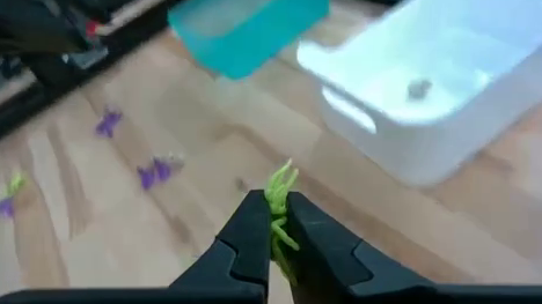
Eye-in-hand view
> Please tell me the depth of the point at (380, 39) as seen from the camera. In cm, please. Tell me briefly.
35.1cm or so.
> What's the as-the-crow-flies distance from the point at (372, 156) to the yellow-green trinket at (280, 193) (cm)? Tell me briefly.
About 21.9cm.
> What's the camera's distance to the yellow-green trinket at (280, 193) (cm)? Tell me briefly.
Depth: 10.4cm.
